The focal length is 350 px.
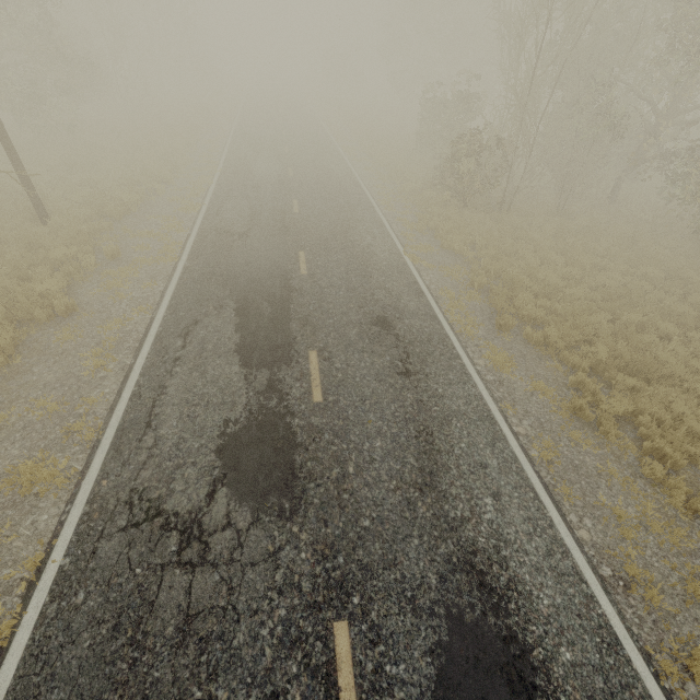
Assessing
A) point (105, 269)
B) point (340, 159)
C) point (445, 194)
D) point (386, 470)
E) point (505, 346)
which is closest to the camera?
point (386, 470)

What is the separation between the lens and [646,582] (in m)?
5.17

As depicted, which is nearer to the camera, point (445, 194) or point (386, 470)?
point (386, 470)

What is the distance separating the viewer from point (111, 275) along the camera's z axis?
33.1 feet

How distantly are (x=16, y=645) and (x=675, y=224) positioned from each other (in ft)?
84.3

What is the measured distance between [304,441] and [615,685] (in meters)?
5.00

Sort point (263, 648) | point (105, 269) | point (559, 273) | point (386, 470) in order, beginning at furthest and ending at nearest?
point (559, 273)
point (105, 269)
point (386, 470)
point (263, 648)

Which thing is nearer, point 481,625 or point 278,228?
point 481,625

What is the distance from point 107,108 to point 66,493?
110 ft

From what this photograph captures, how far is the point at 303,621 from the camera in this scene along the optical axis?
4.24 metres

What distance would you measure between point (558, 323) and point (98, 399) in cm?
1067

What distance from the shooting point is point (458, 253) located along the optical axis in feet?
43.3

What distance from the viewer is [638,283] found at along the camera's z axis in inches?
471

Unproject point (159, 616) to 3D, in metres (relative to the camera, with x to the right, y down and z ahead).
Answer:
(-2.29, 3.20, 4.20)

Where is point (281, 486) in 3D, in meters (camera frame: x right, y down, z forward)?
(-1.07, 2.14, 5.50)

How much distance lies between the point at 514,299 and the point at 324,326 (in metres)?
5.92

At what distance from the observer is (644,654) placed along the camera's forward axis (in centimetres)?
445

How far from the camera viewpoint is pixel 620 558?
5.31 m

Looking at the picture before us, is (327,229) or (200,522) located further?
(327,229)

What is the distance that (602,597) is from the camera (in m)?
4.83

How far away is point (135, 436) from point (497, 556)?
20.0ft

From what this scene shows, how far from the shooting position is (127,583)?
443cm
